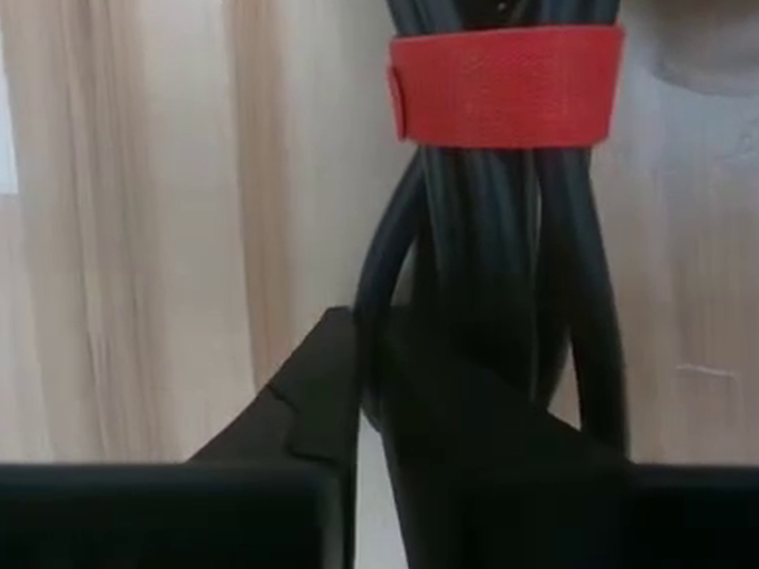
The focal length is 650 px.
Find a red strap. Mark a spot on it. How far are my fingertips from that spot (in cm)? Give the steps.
Where the fingertips would meet: pixel (366, 332), depth ≈ 10.9 cm
Red strap: pixel (506, 84), depth ≈ 7.8 cm
Forward = object depth - fingertip depth = 7.8 - 10.9 = -3.1 cm
Right of the fingertips ≈ 1.4 cm
Down from the fingertips ≈ -3.5 cm
Total distance = √(forward² + right² + down²) = √((-3.1)² + 1.4² + (-3.5)²) = 4.9 cm
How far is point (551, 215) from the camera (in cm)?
8.4
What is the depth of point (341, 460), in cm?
5.9
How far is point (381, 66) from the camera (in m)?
0.094
